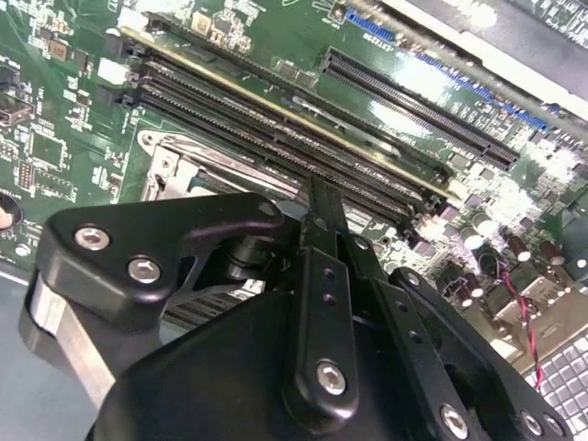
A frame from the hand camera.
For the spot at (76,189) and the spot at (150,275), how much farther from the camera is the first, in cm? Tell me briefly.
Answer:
11.9 cm farther.
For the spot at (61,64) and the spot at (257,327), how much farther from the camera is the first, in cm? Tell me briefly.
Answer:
8.0 cm farther.
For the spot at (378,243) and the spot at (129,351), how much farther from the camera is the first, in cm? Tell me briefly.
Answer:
12.4 cm farther.
